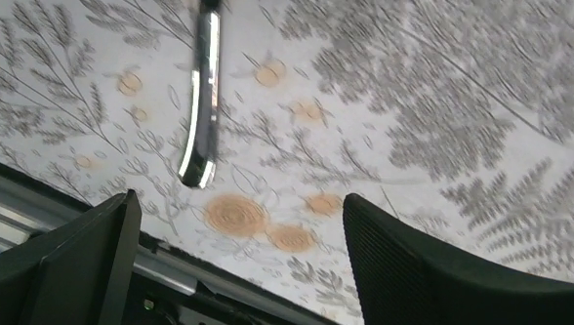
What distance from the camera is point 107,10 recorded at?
171 mm

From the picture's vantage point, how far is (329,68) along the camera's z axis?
18.9cm

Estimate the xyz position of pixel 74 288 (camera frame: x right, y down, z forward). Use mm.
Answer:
(-47, 28, 90)

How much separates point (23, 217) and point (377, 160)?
232 millimetres

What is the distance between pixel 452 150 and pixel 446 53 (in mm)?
57

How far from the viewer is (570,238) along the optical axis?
0.263m

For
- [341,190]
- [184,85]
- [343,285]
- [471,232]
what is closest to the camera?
[184,85]

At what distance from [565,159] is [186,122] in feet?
0.623

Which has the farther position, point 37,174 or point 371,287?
point 37,174

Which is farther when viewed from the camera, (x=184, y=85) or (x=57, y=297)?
(x=184, y=85)

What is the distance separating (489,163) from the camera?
225 mm

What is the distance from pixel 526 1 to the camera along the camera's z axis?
0.548ft

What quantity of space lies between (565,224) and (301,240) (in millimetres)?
151

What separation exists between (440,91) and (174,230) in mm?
182

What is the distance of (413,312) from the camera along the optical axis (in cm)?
9.1

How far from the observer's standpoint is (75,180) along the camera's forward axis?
0.804 feet

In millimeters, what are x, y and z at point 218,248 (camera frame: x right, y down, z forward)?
(-47, 58, 285)

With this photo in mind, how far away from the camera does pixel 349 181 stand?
0.236m

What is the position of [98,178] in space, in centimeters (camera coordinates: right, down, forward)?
(-11.4, 0.9, 24.2)

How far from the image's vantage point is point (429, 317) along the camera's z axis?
0.274ft

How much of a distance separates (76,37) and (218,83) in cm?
6.8

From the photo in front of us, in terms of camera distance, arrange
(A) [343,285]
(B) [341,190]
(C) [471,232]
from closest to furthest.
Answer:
(B) [341,190], (C) [471,232], (A) [343,285]

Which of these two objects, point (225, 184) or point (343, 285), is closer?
point (225, 184)
